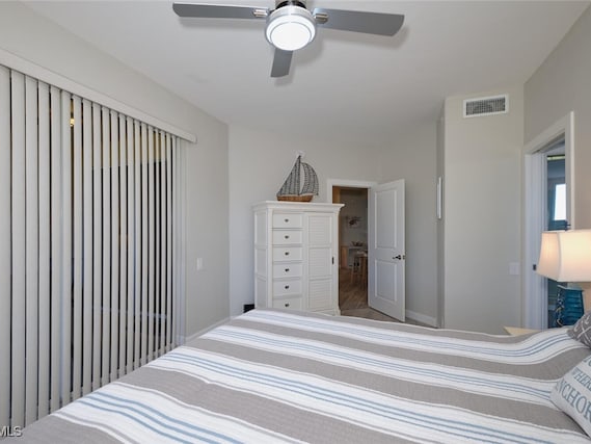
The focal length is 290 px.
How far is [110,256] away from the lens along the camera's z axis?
84.7 inches

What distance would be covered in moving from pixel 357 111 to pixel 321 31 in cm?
145

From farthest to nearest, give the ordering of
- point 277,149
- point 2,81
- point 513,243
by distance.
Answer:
point 277,149
point 513,243
point 2,81

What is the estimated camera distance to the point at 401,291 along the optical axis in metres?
3.85

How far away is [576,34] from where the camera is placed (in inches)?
74.8

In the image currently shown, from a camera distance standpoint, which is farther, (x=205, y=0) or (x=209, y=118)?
(x=209, y=118)

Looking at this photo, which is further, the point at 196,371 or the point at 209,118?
the point at 209,118

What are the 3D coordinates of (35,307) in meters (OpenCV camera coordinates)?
(-1.54, 0.50, 1.64)

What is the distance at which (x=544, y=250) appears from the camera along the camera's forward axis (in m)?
1.75

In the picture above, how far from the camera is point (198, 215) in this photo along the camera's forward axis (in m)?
3.17

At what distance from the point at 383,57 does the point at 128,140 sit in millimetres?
2108

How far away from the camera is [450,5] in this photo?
171cm

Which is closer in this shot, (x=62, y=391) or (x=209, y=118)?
(x=62, y=391)

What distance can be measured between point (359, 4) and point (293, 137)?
245 centimetres

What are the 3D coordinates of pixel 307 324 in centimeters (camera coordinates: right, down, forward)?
(7, 58, 164)

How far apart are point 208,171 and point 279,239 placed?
116 centimetres

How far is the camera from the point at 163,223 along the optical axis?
2712mm

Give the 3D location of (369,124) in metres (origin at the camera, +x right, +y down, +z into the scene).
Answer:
(0.92, -1.23, 3.69)

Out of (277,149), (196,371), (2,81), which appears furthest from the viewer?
(277,149)

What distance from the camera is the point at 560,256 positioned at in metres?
1.58

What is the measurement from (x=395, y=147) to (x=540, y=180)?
1950mm

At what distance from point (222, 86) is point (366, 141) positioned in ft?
8.24

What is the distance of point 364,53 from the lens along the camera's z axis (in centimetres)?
215
